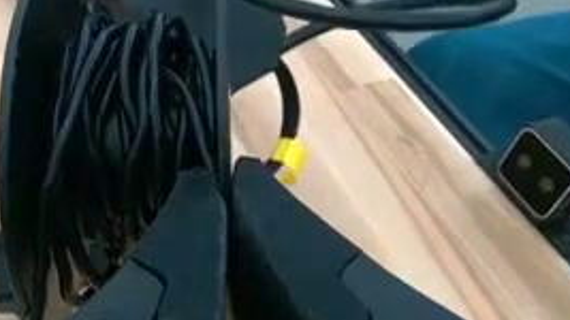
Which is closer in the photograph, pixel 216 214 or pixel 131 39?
pixel 216 214

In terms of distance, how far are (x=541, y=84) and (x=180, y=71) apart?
683 mm

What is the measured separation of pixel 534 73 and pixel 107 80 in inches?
27.17

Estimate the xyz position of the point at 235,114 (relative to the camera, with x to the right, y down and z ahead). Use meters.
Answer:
(-0.036, -0.032, 0.486)

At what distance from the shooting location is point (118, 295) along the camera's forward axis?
0.06m

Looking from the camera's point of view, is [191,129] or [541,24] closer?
[191,129]

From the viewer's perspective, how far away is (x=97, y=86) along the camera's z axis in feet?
0.41

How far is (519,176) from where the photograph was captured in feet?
1.51

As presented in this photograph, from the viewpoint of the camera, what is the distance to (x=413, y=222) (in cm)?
45.2

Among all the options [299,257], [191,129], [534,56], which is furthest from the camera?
[534,56]

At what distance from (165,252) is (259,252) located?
0.44 inches

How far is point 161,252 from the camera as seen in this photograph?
7.4cm

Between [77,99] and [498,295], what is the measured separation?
35.3 cm

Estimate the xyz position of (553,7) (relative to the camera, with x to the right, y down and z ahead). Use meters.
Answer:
(0.728, -0.426, 2.018)

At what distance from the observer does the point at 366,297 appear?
0.07m

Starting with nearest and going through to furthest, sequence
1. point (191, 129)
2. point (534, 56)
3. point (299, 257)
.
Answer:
point (299, 257) → point (191, 129) → point (534, 56)

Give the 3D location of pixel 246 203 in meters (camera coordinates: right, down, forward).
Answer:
(-0.005, 0.005, 0.090)

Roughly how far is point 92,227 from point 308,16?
15.0 centimetres

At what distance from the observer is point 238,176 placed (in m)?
0.10

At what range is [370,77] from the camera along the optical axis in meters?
0.54

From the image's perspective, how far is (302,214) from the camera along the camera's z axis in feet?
0.29

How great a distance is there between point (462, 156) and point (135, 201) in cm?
39.8
